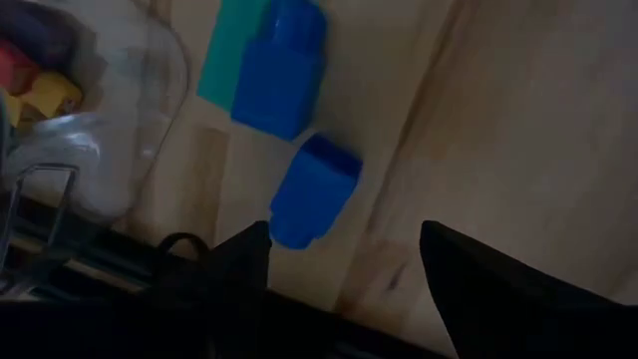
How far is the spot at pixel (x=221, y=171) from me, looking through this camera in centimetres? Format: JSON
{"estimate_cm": 20.0}
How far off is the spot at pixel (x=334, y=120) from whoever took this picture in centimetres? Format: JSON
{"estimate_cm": 17.3}
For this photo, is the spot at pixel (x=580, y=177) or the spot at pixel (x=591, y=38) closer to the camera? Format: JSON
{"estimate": "spot at pixel (x=591, y=38)"}
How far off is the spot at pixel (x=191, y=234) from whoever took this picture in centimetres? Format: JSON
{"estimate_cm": 22.3}
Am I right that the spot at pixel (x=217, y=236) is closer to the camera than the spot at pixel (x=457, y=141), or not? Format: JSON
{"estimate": false}
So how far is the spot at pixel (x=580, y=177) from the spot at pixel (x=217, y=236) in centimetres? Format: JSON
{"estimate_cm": 21.2}
